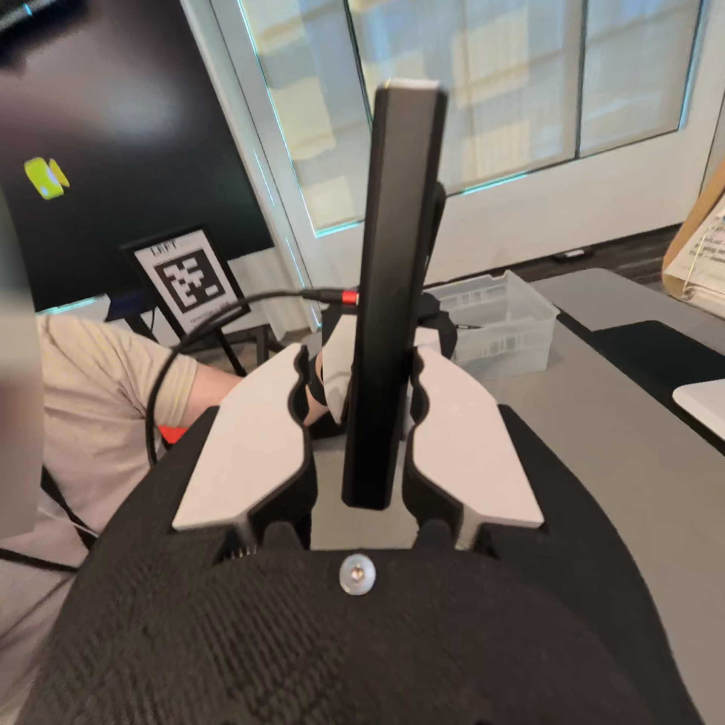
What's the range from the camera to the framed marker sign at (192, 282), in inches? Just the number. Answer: 36.3
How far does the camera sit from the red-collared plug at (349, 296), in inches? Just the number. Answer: 6.0
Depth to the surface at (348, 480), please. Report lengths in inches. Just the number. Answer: 5.3
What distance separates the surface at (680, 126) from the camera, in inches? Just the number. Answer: 89.5
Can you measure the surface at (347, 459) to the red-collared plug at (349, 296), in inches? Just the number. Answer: 3.1
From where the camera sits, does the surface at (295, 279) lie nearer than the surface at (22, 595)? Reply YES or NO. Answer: NO
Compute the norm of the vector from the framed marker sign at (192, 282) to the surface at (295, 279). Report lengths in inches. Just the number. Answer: 71.1
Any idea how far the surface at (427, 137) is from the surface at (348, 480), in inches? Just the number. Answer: 5.2
